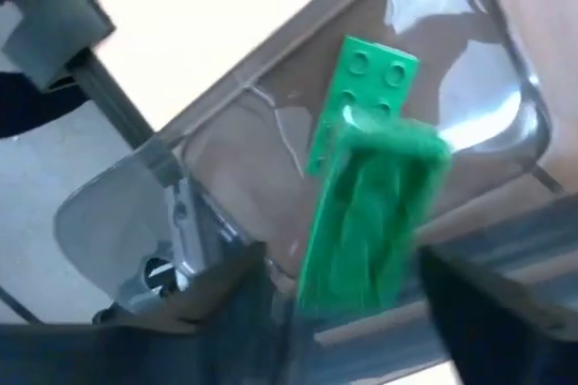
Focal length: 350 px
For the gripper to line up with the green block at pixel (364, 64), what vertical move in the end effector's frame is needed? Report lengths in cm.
up by 5.6
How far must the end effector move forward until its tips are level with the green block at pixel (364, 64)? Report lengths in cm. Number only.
5.1
